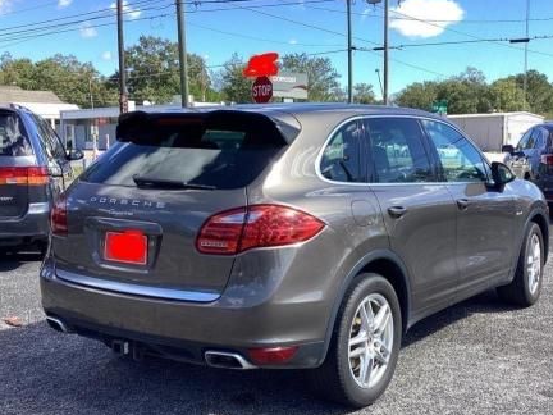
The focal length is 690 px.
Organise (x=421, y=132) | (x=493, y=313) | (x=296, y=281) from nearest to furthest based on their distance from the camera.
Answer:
(x=296, y=281) → (x=421, y=132) → (x=493, y=313)

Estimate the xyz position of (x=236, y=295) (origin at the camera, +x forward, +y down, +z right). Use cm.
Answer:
(333, 42, -19)

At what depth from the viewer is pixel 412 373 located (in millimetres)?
4406

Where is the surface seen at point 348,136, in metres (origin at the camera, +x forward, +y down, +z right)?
(4.03, -0.42, 0.42)

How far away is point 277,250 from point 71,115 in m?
68.8

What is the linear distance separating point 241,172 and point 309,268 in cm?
60

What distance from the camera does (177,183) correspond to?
3.62 meters

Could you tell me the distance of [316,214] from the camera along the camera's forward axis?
3.50 m

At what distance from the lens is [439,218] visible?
14.7 ft

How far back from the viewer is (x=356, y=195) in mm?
3804

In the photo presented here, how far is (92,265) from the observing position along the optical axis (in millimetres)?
3804

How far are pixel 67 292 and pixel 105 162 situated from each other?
0.80m

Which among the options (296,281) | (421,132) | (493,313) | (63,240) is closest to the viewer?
(296,281)

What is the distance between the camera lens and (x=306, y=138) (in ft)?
12.2

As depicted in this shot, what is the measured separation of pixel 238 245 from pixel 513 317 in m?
3.31

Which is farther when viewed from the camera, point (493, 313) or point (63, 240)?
point (493, 313)

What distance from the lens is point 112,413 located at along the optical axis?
3.85m

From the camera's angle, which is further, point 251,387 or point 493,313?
point 493,313

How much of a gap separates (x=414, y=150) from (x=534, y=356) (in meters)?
1.66

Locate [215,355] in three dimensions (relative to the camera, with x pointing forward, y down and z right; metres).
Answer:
(3.38, 0.72, -0.30)

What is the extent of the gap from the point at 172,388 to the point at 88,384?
523 millimetres

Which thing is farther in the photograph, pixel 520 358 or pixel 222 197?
pixel 520 358

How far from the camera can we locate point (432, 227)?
14.4 ft
